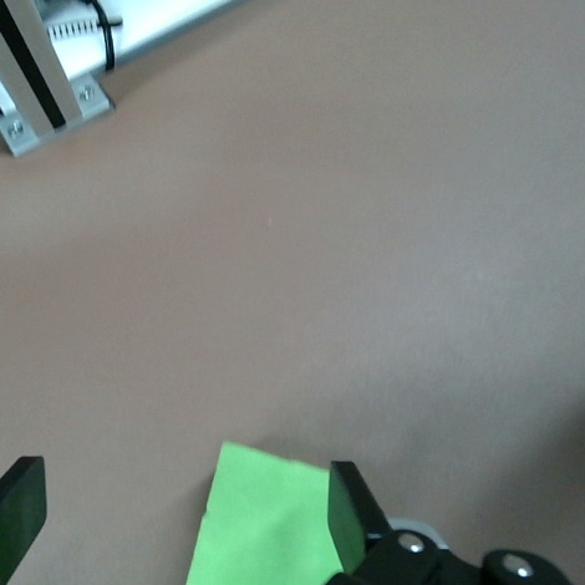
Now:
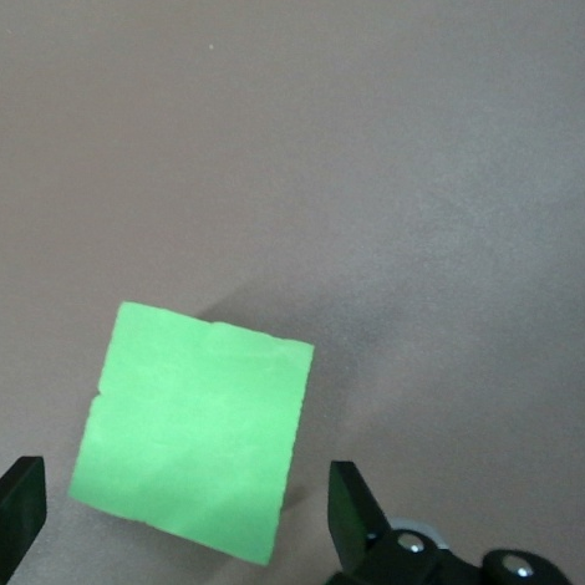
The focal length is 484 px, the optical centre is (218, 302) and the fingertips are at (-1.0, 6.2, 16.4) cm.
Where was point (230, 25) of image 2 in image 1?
[284, 204]
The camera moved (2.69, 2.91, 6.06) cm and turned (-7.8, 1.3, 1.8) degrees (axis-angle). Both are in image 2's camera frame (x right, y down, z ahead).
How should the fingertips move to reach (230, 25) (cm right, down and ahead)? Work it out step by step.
Same point in image 1: (284, 204)
Lens distortion: small
With the camera's turn undone = (284, 204) rotated by (7.8, -1.3, -1.8) degrees = (271, 131)
Disparity in y = 131 - 25 = 106 px
Pixels from centre = 131 - 302 = -171 px
Depth = (focal length × move down - pixels from centre × move ahead) / disparity = (484 × 2.91 - (-171) × 6.06) / 106 = (1408.44 - (-1036.26)) / 106 = 2444.7 / 106 = 23.1 cm
Right of the camera ≈ 0.6 cm
Down from the camera ≈ -13.4 cm
From the fingertips = (right, down, depth) - fingertips = (0.6, -13.4, 23.1) - (-1.0, 6.2, 16.4) = (1.6, -19.6, 6.7) cm
Would closing now pinch that exact spot? no
